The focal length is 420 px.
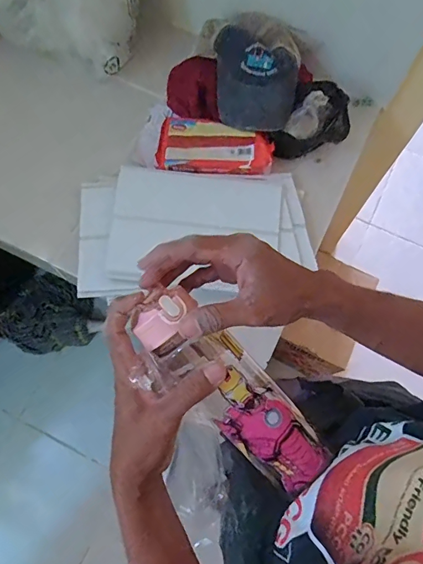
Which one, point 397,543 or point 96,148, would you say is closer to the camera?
point 397,543

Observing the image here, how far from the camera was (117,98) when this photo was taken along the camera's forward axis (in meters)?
0.796

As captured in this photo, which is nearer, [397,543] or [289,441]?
[397,543]

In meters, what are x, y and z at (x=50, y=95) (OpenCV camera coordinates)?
(-0.287, -0.333, 0.752)

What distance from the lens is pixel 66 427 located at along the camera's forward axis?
4.700 feet

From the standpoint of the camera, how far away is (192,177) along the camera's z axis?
744mm

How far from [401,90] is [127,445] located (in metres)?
0.880

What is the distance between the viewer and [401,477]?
0.298m

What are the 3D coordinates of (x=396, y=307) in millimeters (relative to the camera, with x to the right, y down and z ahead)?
(178, 25, 405)

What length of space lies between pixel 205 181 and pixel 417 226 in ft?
3.720

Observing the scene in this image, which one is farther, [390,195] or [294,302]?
[390,195]

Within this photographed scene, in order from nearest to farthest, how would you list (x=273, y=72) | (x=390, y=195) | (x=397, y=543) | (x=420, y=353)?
(x=397, y=543), (x=420, y=353), (x=273, y=72), (x=390, y=195)

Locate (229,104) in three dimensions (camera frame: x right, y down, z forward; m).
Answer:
(0.032, -0.315, 0.747)

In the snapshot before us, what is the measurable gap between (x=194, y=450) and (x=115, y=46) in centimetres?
71.8

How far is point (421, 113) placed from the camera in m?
0.896

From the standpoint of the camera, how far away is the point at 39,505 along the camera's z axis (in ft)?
4.772

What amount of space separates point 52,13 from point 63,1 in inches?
1.08

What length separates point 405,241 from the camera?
1.570 meters

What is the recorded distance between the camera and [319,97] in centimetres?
72.1

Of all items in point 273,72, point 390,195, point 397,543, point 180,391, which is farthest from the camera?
point 390,195

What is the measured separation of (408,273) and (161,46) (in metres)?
1.214

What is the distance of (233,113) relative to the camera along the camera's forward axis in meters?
0.752

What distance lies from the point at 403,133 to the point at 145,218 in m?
0.624
